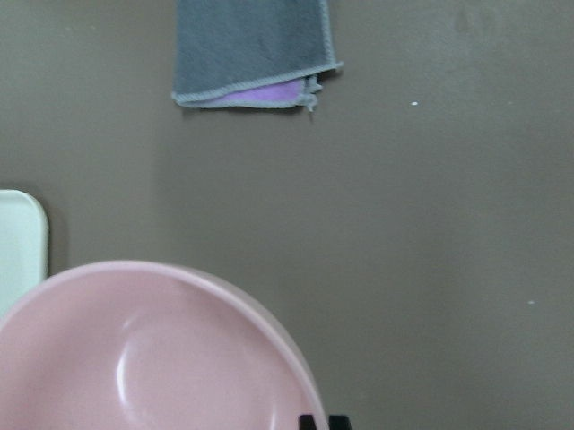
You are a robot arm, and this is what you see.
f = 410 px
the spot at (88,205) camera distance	373 mm
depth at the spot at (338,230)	312 mm
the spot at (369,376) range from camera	303 mm
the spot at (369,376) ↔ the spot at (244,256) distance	130 mm
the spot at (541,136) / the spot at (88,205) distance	364 mm
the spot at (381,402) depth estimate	300 mm
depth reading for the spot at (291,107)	324 mm
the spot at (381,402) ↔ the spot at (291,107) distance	230 mm
